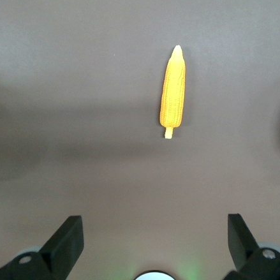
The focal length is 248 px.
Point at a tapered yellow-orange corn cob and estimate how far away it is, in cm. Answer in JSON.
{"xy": [173, 92], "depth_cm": 54.2}
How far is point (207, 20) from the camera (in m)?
0.543
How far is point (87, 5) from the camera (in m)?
0.537
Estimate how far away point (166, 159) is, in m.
0.621
